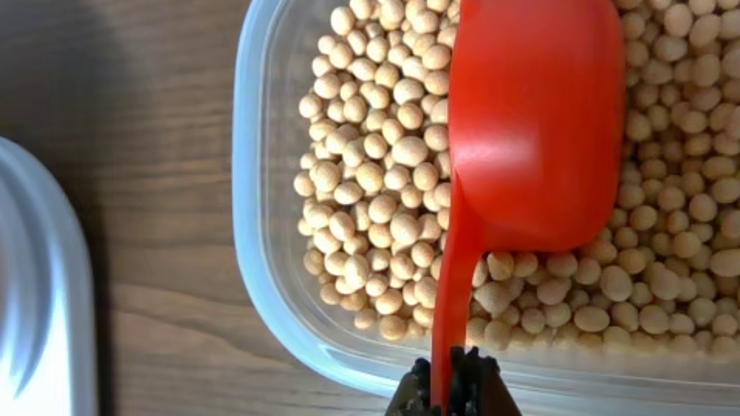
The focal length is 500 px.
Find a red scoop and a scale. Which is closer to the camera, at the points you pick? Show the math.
Red scoop: pixel (537, 70), depth ≈ 10.1 cm
Scale: pixel (22, 409), depth ≈ 22.5 cm
Comparison: 10.1 < 22.5
Closer: red scoop
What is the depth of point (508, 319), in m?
0.12
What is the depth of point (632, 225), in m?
0.12
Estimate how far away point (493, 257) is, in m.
0.12
